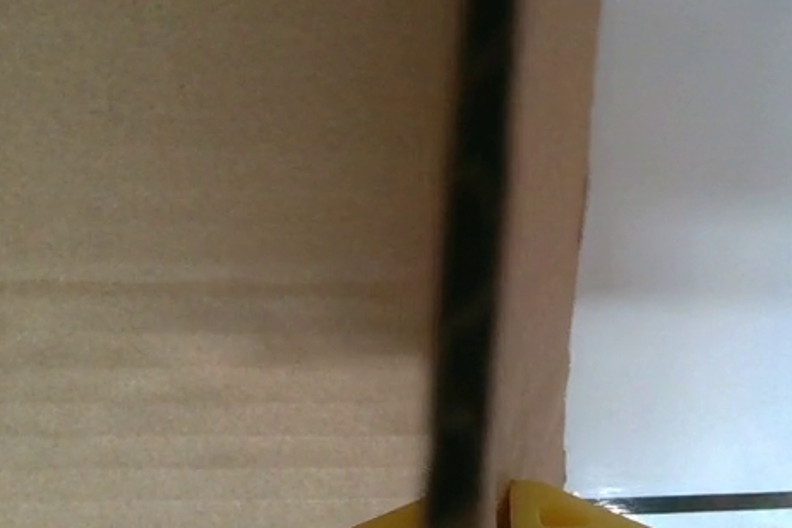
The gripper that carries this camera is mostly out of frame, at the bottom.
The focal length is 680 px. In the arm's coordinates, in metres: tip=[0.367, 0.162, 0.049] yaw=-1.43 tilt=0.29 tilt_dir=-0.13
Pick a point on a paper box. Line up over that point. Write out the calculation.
Paper box: pixel (187, 199)
Spot straight below the gripper: (473, 421)
Error right in the picture ≈ -0.048 m
Error up in the picture ≈ 0.043 m
Picture right, in the arm's axes = (cos(yaw), sin(yaw)) = (cos(-1.43), sin(-1.43)) = (0.140, -0.990)
Picture up, in the arm's axes = (-sin(yaw), cos(yaw)) = (0.990, 0.140)
Move = error right × picture right + error up × picture up = -0.048 × (0.140, -0.990) + 0.043 × (0.990, 0.140) = (0.036, 0.054) m
Goal = tip + move = (0.367, 0.162) + (0.036, 0.054) = (0.403, 0.216) m
Length of the move = √(0.036² + 0.054²) = 0.065 m
Lined up already (within 0.02 m)? 0.065 ≥ 0.02, so no
